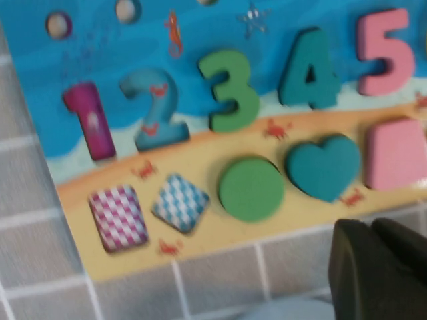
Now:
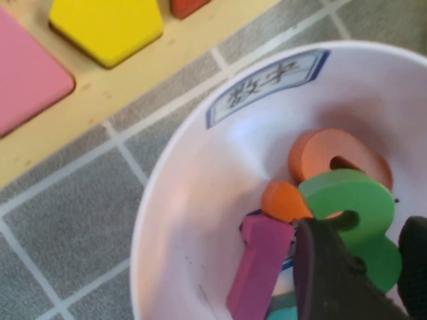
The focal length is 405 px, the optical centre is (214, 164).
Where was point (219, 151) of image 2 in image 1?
out of view
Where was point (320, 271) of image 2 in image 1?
on the gripper
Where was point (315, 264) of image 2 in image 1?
on the gripper
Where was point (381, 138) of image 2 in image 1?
out of view
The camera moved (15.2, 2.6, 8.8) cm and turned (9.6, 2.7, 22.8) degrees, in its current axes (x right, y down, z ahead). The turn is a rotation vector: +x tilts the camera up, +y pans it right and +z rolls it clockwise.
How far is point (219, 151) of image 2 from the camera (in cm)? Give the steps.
In image 1: out of view, so can't triangulate
Depth by eye ~ 14.3 cm
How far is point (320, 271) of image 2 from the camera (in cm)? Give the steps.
In image 1: it moves with the camera, so can't triangulate
Depth by eye ~ 8.2 cm
